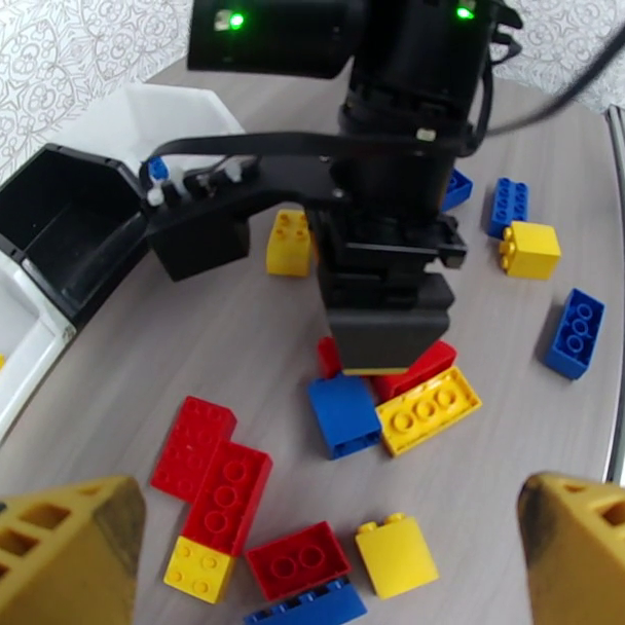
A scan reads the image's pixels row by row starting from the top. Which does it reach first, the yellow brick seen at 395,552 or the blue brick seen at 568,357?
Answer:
the blue brick
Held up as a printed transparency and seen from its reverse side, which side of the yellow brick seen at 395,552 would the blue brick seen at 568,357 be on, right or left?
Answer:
left
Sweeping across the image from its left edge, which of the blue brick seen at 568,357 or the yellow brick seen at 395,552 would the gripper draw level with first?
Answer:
the yellow brick
